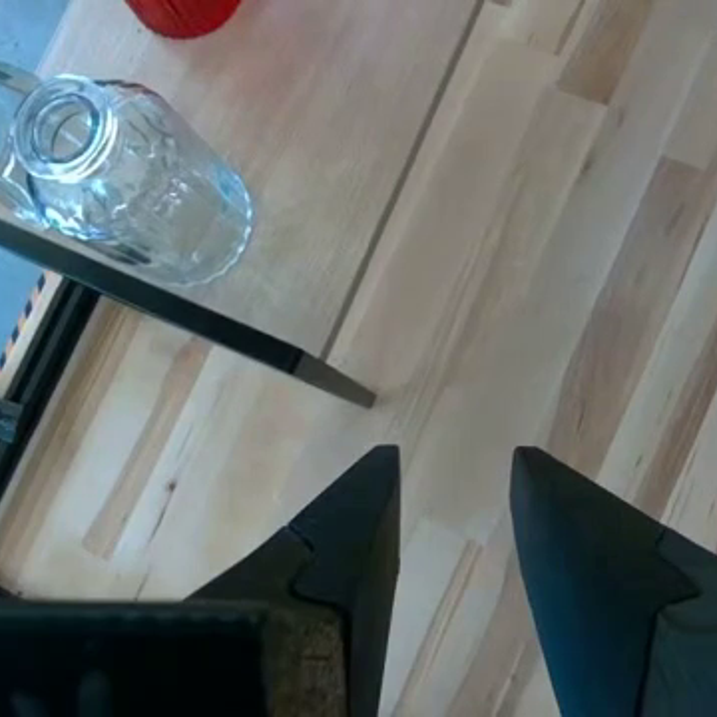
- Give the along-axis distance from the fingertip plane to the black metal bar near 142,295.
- approximately 15.8 cm
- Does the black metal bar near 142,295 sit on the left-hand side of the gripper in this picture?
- yes
